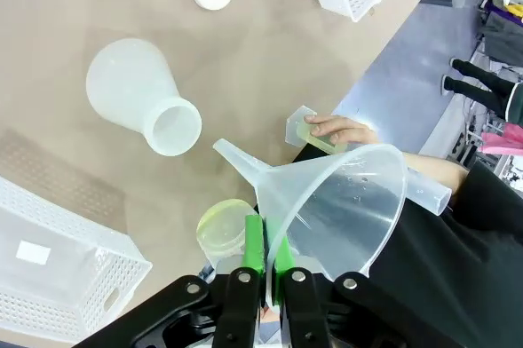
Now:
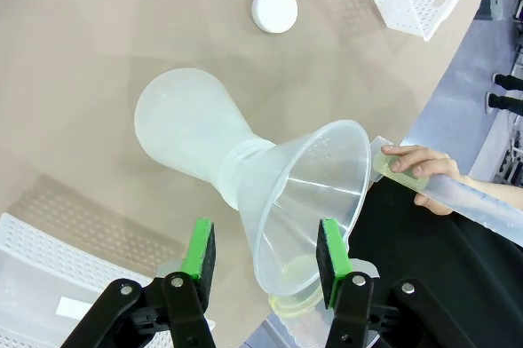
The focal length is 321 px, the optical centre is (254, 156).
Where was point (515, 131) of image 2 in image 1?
[471, 115]
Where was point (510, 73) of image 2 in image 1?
[469, 59]
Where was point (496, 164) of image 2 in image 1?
[449, 145]
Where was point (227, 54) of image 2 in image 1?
[169, 27]
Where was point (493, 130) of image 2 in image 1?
[447, 112]
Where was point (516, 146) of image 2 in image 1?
[471, 129]
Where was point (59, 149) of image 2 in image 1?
[23, 107]
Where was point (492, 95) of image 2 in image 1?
[448, 78]
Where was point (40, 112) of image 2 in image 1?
[9, 75]
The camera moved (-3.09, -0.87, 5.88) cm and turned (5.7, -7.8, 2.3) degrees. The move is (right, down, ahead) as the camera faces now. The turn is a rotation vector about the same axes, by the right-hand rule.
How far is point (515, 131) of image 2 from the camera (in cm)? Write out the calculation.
Same point in image 1: (471, 115)
Lens distortion: too large to triangulate
Depth by eye ≈ 352.4 cm
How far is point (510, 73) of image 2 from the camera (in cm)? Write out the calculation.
Same point in image 1: (469, 59)
Lens distortion: too large to triangulate
Depth by eye ≈ 281.8 cm
